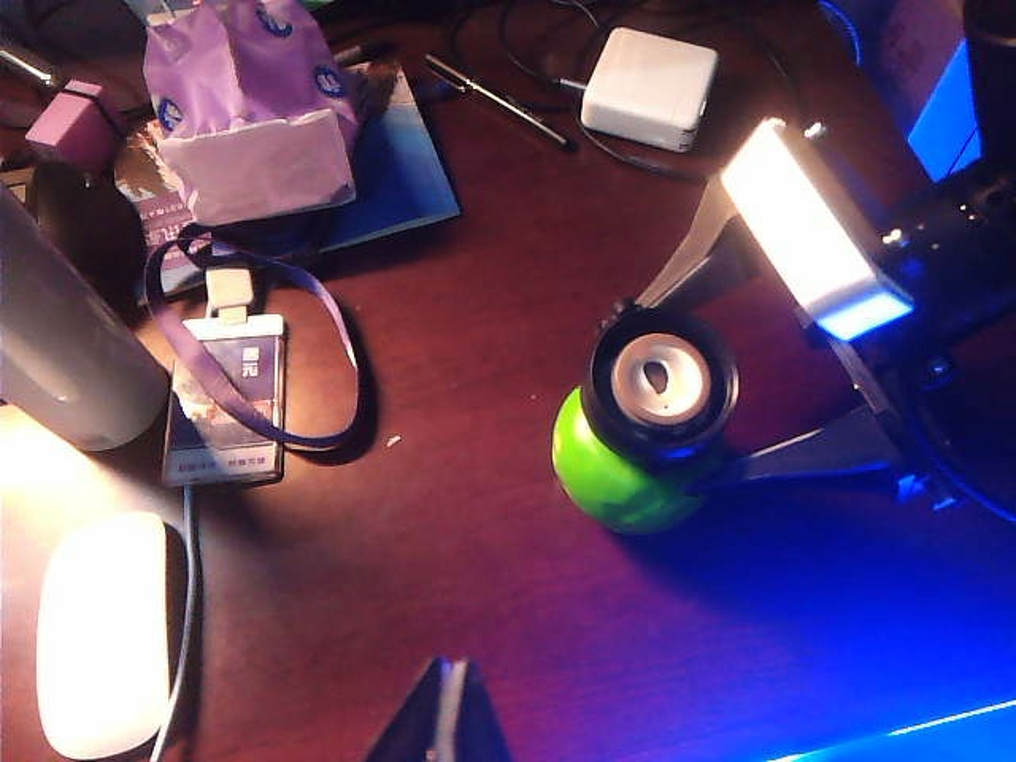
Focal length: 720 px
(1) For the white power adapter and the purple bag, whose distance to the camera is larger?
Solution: The white power adapter
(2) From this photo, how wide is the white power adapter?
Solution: 79 mm
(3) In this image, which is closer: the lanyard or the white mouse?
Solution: The white mouse
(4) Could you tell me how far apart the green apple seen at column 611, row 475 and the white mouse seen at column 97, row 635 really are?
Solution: 253 mm
